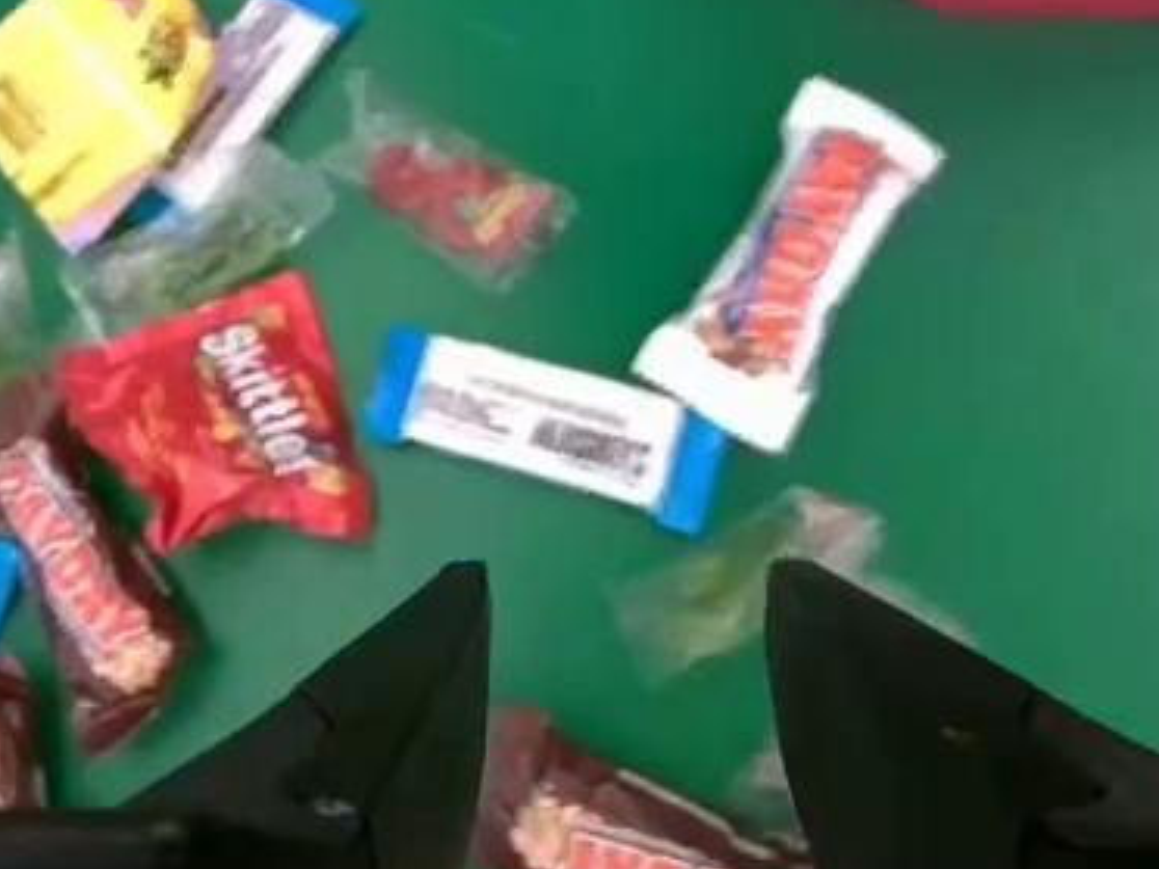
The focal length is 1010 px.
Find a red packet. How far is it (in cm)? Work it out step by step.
Pixel: (200, 394)
Opposite edges: (116, 466), (337, 400)
Span in the image = sqrt((337 - 116)^2 + (466 - 400)^2) = 231 px
Real span ≈ 6.0 cm
Distance = focal length * real span / span in the image = 1010 * 6.0 / 231 = 26.2 cm
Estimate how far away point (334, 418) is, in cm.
27.4
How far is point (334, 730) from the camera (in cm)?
6.7
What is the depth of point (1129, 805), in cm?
5.7
